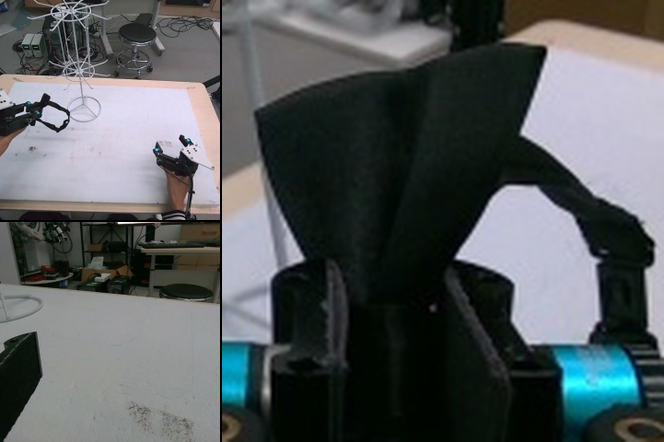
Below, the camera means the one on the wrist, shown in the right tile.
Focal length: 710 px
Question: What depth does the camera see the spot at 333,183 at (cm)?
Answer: Its depth is about 10.0 cm.

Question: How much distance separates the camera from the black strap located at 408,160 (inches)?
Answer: Around 3.9 in.

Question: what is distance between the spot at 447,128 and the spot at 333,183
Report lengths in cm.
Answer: It comes to 1.8 cm.

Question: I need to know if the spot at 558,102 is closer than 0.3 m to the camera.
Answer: Nope.

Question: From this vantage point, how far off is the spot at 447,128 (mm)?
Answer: Somewhere near 101 mm.

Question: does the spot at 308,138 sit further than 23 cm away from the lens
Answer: Nope.

